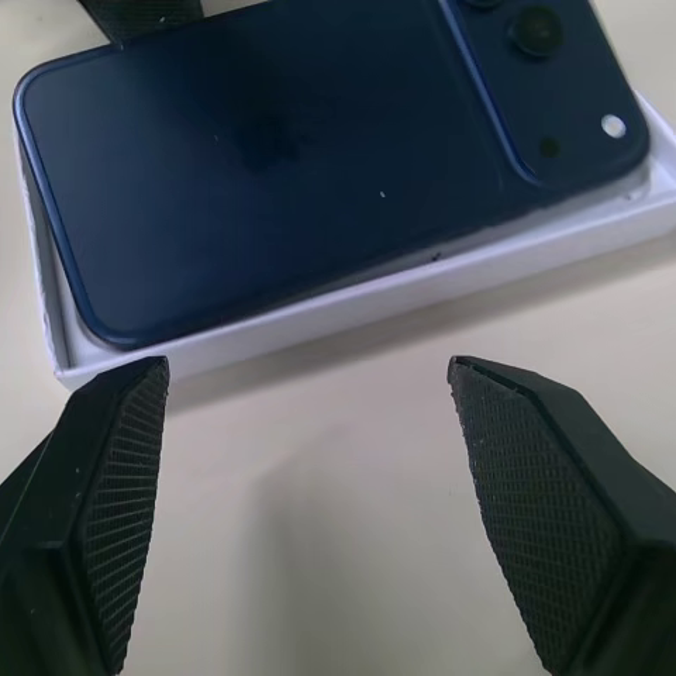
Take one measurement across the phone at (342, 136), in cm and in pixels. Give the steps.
True size ≈ 16.6 cm
Edges: (47, 217), (616, 61)
Size in the image = √((616 - 47)² + (217 - 61)²) = 590 px
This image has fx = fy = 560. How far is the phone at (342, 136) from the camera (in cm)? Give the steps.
Distance from the camera = focal length · true size / size in the image = 560 · 16.6 / 590 = 15.8 cm
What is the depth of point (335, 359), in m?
0.142
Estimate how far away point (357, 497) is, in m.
0.126
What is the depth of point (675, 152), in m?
0.154
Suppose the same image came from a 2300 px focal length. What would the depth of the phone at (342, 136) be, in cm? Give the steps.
Distance from the camera = focal length · true size / size in the image = 2300 · 16.6 / 590 = 64.7 cm
